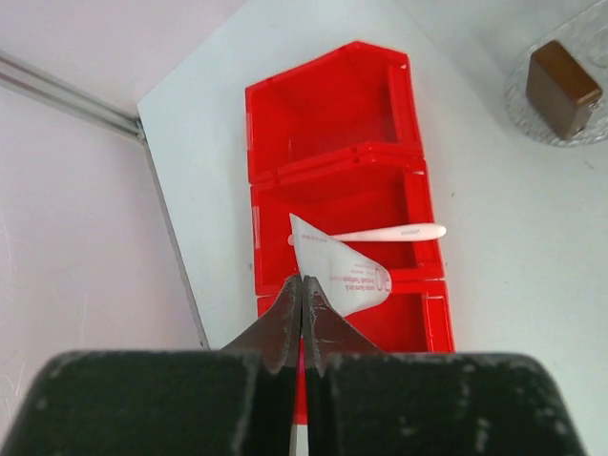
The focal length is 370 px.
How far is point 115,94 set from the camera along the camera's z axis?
0.621m

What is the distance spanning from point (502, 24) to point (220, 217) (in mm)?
405

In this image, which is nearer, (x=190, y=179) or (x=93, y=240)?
(x=93, y=240)

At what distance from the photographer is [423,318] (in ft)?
1.100

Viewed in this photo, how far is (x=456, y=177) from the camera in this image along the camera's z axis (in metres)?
0.383

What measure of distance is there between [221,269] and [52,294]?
0.643ft

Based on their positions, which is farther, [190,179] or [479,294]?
[190,179]

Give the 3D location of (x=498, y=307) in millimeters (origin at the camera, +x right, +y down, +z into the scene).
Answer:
(184, 75, 348)

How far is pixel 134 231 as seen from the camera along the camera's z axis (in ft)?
1.863

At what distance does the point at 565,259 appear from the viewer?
12.93 inches

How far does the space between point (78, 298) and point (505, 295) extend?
469 millimetres

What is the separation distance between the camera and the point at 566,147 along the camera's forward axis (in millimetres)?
341

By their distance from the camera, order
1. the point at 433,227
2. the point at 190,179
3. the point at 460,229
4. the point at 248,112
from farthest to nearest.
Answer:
the point at 190,179 > the point at 248,112 > the point at 460,229 > the point at 433,227

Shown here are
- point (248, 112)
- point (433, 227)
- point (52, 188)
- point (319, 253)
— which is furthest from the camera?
point (52, 188)

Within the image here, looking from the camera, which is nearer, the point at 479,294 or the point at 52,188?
the point at 479,294

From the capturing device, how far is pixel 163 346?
50.5 cm

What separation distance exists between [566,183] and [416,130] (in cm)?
14.5

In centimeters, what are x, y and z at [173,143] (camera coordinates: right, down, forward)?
(-20.8, -13.4, 59.4)

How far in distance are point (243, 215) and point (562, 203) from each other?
1.183 feet

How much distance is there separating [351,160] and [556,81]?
172 millimetres

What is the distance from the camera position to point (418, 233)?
1.113ft

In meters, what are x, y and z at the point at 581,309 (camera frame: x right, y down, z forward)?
(0.241, 0.071, 0.318)

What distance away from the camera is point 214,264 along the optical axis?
0.517m
